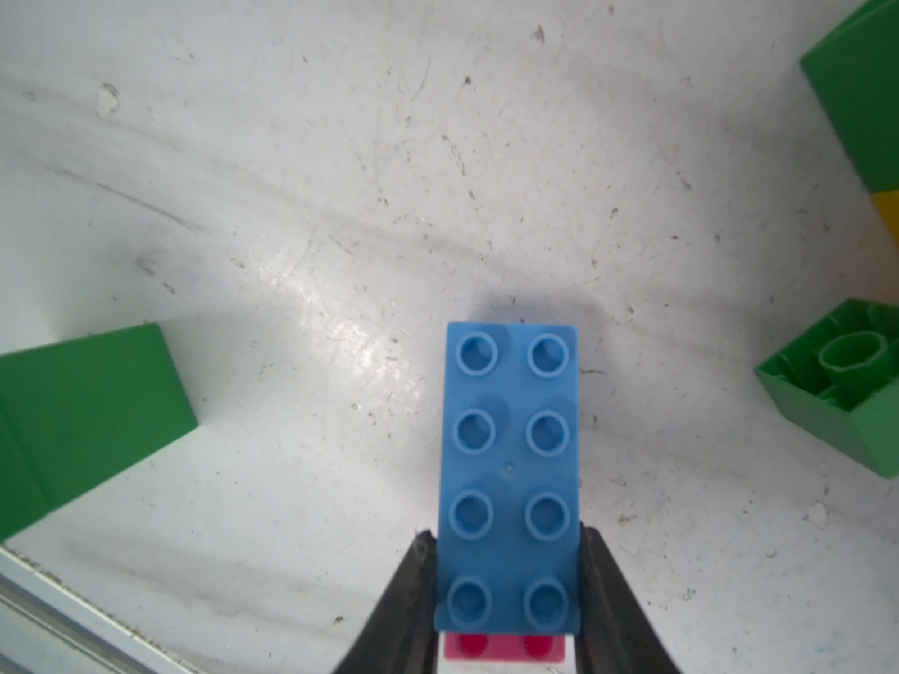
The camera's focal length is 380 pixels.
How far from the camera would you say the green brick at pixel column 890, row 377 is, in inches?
3.4 inches
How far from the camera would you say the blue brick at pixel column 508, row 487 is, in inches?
3.3 inches
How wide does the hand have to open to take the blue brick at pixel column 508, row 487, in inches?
1.2 inches
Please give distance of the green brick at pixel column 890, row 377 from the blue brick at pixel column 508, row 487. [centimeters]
9.1 centimeters
